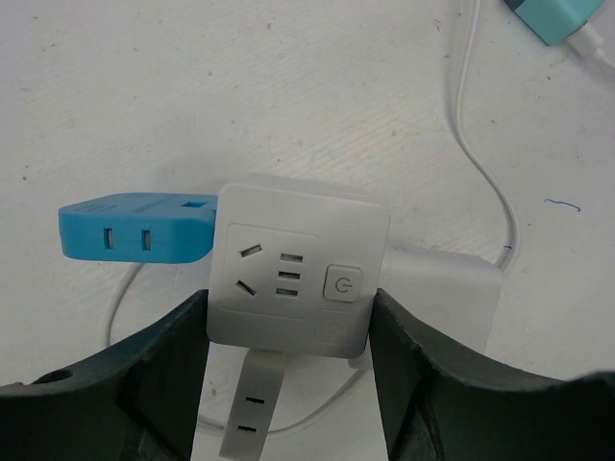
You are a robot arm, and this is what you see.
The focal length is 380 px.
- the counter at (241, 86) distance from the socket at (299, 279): 0.14 meters
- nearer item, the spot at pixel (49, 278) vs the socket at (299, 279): the socket at (299, 279)
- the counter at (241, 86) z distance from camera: 0.22 meters
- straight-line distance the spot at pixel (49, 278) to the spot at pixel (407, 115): 0.22 meters
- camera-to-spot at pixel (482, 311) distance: 0.15 meters
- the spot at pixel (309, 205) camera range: 0.12 meters
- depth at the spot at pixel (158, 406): 0.09 meters
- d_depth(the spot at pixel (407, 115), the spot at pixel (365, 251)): 0.10 meters
